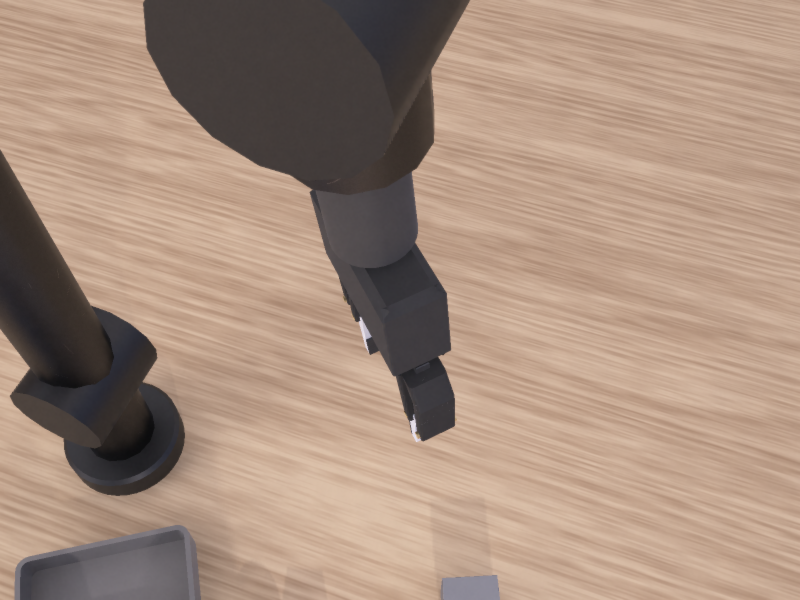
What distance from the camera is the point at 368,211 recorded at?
1.239 feet

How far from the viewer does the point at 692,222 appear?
1.087 meters

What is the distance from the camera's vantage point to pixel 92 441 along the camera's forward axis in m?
0.781

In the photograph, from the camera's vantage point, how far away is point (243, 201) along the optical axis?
1.111 metres

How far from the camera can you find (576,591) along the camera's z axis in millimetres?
835

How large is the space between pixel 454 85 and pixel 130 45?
48.5 centimetres

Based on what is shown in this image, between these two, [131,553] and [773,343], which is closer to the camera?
[131,553]

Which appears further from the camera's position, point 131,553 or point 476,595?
point 131,553

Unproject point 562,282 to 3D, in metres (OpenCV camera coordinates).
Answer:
(0.195, -0.021, 1.037)

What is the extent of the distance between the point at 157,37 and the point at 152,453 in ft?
2.180

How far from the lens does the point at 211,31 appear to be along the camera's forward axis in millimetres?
275

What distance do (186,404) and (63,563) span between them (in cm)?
20.1

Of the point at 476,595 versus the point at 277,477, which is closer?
the point at 476,595

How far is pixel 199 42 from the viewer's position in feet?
0.922

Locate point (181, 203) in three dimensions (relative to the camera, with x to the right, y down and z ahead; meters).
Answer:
(-0.281, -0.124, 1.110)

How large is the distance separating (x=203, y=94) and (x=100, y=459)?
2.180 feet

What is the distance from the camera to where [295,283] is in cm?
103.9

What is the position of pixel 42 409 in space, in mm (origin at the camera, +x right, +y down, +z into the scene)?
(-315, 96, 760)

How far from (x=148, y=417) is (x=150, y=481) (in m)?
0.067

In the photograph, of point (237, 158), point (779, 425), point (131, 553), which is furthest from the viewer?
point (237, 158)

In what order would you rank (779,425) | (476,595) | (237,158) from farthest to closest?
(237,158) → (779,425) → (476,595)

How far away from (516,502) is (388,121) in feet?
2.216

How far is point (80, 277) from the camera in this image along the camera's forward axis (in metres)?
1.046
